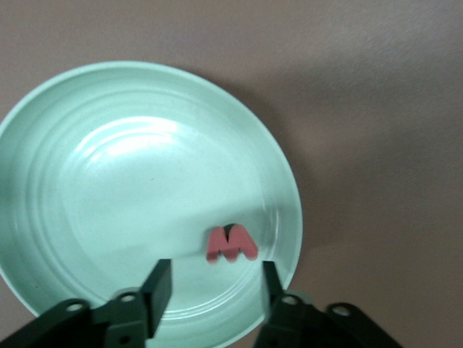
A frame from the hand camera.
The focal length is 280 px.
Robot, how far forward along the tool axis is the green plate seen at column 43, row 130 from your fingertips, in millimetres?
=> 16 millimetres.
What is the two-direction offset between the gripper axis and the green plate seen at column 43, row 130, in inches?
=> Left by 4.2 inches / up by 3.6 inches.
